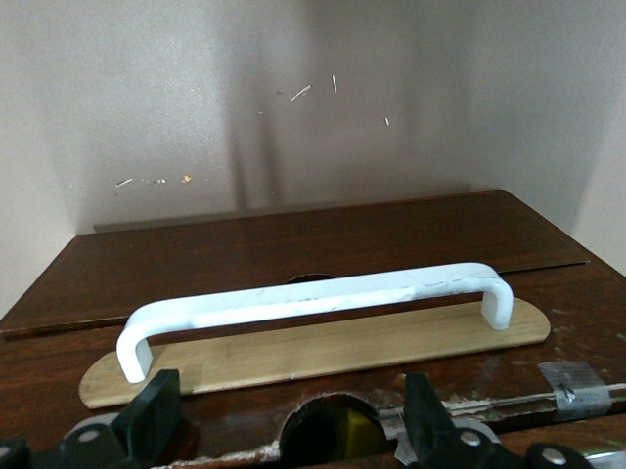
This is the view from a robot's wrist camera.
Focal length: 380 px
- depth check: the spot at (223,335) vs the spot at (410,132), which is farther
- the spot at (410,132)
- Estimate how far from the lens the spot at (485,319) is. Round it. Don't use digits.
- seven inches
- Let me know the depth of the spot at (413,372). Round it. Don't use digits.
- six inches
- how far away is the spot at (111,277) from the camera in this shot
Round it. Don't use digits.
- nine inches
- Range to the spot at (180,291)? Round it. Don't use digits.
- eight inches
